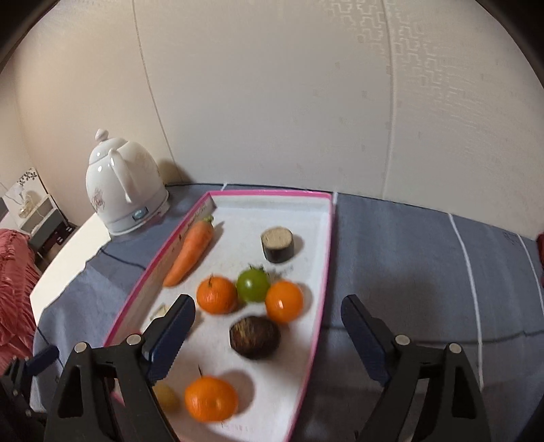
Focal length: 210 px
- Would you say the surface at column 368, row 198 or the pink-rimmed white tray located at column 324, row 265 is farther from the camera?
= surface at column 368, row 198
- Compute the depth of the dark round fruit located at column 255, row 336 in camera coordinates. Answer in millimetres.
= 150
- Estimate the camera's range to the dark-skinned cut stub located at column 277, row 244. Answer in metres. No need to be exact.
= 0.21
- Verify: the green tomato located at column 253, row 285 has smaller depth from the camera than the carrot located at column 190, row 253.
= yes
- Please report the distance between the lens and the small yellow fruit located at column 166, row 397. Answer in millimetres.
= 117
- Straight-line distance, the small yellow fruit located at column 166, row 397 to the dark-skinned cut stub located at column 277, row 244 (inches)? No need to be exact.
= 7
